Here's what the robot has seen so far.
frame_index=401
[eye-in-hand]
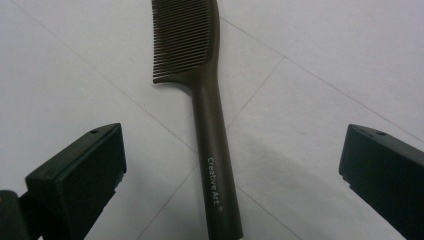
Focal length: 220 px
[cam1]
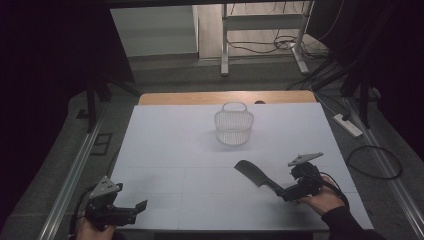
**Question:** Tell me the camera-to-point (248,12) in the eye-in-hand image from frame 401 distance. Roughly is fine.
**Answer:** 17 centimeters

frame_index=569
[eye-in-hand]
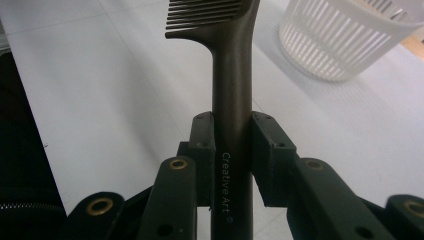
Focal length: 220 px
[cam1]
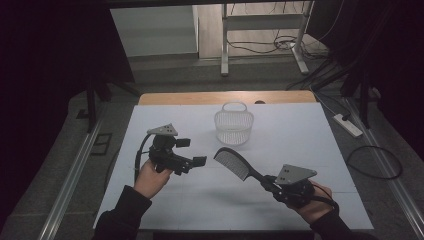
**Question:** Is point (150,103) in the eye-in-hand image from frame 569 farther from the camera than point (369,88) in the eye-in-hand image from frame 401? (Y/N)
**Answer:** Y

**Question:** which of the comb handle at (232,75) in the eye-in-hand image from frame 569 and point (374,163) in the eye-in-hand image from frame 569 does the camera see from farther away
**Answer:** point (374,163) in the eye-in-hand image from frame 569

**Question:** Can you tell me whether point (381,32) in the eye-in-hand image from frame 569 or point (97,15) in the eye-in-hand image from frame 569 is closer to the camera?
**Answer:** point (381,32) in the eye-in-hand image from frame 569

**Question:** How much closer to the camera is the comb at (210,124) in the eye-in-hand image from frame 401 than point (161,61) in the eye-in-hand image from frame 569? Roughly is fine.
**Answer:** 12 centimeters

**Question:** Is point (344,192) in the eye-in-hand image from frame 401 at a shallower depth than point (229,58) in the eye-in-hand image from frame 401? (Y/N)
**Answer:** Y

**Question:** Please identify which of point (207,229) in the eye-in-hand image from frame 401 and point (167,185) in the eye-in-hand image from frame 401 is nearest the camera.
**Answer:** point (207,229) in the eye-in-hand image from frame 401

